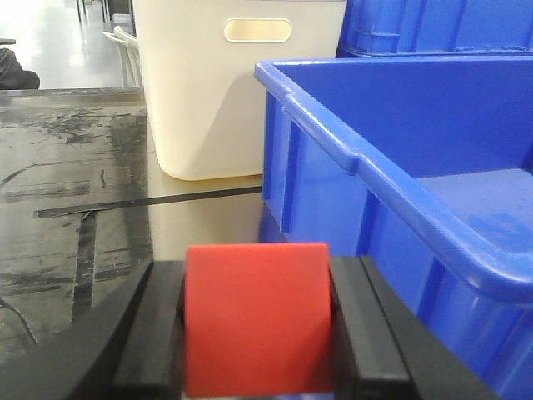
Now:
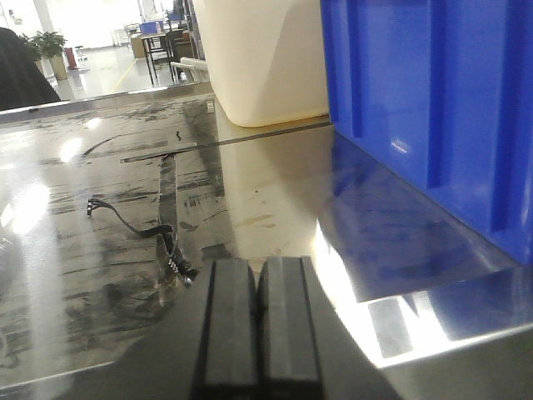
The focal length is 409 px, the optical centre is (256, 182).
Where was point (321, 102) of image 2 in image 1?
[256, 165]
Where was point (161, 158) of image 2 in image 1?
[80, 218]
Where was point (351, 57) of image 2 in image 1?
[289, 166]
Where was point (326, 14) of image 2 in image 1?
[271, 107]
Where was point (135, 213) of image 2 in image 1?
[45, 316]
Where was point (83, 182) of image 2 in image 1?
out of view
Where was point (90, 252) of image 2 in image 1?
out of view
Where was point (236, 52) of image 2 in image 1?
[174, 110]
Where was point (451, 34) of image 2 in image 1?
[380, 233]
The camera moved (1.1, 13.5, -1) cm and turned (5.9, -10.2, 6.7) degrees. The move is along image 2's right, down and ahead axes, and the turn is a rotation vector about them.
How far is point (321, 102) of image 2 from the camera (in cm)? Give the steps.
Match in image 1: (256, 165)
Lens distortion: small
Without the rotation = (256, 165) rotated by (-5.9, 10.2, -6.7) degrees = (330, 203)
Parallax in y = 203 - 102 = 101 px
Pixels from centre = 203 - 182 = 21 px
Depth = (focal length * move down - pixels from centre * move ahead) / parallax = (409 * 13.5 - 21 * (-1)) / 101 = (5521.5 - (-21)) / 101 = 5542.5 / 101 = 54.9 cm
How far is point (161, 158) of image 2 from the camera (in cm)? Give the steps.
Match in image 1: (80, 218)
Lens distortion: small
Without the rotation = (80, 218) rotated by (-5.9, 10.2, -6.7) degrees = (166, 273)
Parallax in y = 273 - 158 = 115 px
Pixels from centre = 273 - 182 = 91 px
Depth = (focal length * move down - pixels from centre * move ahead) / parallax = (409 * 13.5 - 91 * (-1)) / 115 = (5521.5 - (-91)) / 115 = 5612.5 / 115 = 48.8 cm
